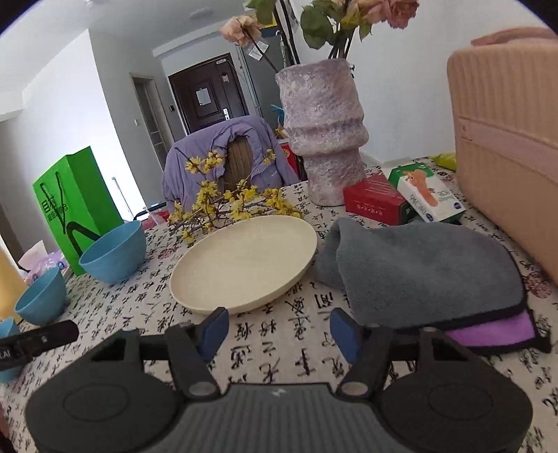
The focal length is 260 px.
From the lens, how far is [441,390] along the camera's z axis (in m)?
0.048

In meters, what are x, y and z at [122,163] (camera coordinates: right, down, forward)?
(-1.704, -0.959, 2.319)

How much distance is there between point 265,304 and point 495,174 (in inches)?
12.45

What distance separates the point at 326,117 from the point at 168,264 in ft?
1.138

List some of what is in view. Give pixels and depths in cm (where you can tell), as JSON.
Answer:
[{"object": "grey cloth", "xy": [418, 272], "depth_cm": 18.4}, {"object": "cream plate", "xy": [243, 264], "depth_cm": 35.3}, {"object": "purple-grey vase", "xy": [324, 132], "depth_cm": 35.6}, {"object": "pink suitcase", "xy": [509, 139]}, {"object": "red box", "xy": [373, 198], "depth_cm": 34.2}]

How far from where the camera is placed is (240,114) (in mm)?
4134

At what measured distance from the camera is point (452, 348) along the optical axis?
68 millimetres

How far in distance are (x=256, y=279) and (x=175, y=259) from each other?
0.612ft

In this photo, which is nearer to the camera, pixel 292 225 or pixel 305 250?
pixel 305 250

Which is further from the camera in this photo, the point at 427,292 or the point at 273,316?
the point at 273,316

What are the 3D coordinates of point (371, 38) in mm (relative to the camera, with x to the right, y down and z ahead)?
(342, -800, 676)

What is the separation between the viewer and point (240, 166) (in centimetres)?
103.1

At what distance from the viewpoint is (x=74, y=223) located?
0.450 metres

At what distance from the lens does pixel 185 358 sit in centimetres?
6.8

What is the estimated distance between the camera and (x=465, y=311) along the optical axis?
0.152m

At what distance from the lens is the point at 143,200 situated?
2579 mm

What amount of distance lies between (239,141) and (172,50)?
418.1 centimetres

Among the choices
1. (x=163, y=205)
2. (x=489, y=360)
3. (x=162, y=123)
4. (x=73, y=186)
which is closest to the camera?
(x=489, y=360)
